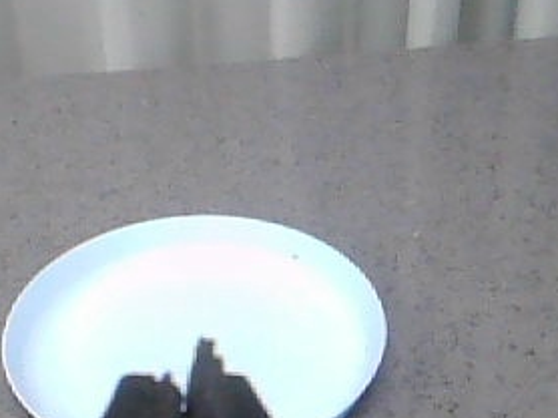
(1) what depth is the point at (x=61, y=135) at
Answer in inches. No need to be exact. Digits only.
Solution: 27
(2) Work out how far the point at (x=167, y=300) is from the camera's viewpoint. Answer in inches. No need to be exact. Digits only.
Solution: 20
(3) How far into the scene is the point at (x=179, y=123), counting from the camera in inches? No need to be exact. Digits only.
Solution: 27
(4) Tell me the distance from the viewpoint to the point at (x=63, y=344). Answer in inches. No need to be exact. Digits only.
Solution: 19
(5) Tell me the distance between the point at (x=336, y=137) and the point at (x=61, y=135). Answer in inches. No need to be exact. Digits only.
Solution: 7
